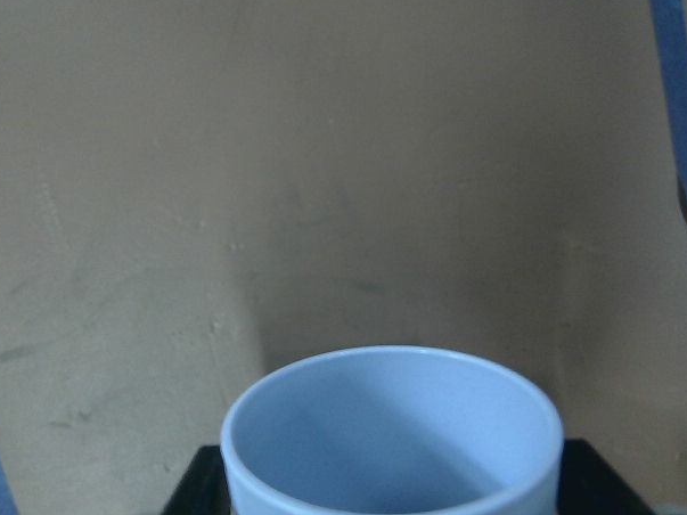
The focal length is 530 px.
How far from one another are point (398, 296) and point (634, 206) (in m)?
0.080

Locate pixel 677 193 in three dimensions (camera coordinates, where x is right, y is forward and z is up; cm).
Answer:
(10.6, 16.6, 2.0)

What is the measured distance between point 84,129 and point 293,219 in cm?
6.6

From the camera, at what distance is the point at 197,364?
0.166 metres

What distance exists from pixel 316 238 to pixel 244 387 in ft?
0.173

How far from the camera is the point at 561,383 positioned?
0.563 feet

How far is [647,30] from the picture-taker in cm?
15.9

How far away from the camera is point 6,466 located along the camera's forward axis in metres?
0.167

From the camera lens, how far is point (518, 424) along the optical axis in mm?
155

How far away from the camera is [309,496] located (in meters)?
0.152

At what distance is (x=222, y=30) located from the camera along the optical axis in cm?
15.4

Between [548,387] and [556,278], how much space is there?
0.036 m

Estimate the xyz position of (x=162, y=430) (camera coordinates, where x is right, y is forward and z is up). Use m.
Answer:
(-0.057, 0.168, -0.055)

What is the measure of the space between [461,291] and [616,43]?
3.48 inches

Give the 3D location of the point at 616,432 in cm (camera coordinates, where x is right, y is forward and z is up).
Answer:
(9.1, 17.4, -5.8)

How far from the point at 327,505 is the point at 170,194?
0.103m

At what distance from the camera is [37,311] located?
16.2cm

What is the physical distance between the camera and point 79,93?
0.155 metres
